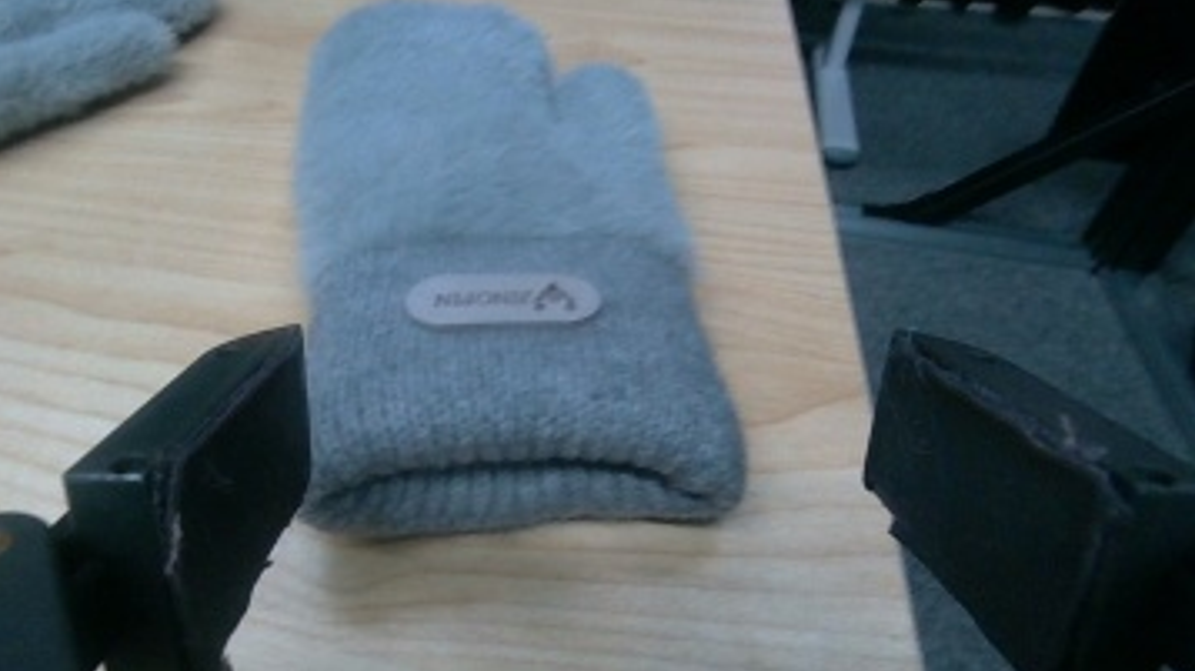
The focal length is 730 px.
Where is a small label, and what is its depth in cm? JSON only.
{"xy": [455, 298], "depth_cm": 13.9}
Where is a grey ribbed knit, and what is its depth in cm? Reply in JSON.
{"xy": [479, 168], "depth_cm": 17.3}
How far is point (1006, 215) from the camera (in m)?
1.250
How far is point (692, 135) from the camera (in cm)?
24.9
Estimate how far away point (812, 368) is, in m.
0.171
